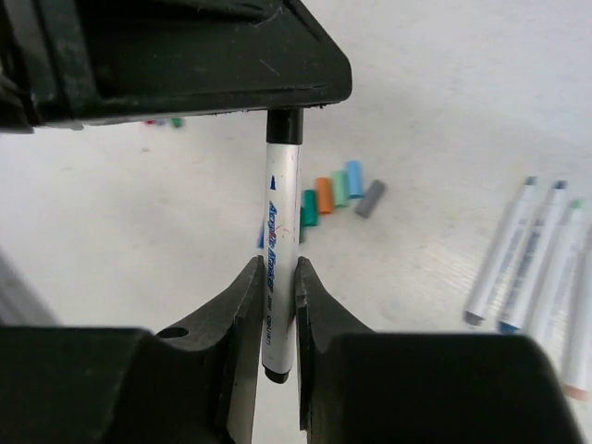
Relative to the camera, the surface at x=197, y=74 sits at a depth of 0.09 metres.
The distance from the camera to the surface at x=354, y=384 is 0.03 metres.
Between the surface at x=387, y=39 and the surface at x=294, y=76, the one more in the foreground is the surface at x=294, y=76.
